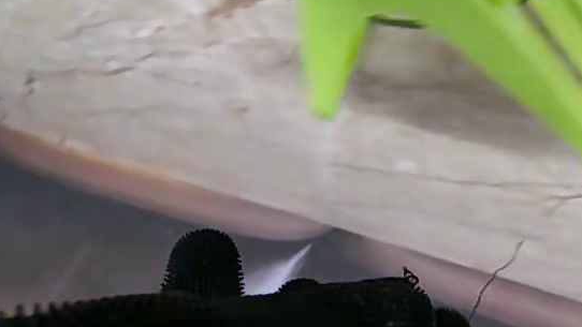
Tell me the distance between the camera and the surface at (533, 9). 0.119 m
What's the distance to the surface at (16, 175) from the camera position? 0.572 m
Estimate the distance between the camera and the surface at (95, 102). 0.404 m
Along the viewing direction, how far away is the surface at (114, 171)? 0.552 m
Say the depth of the surface at (441, 252). 0.427 m
How far does the camera sit from the surface at (544, 164)? 0.227 m
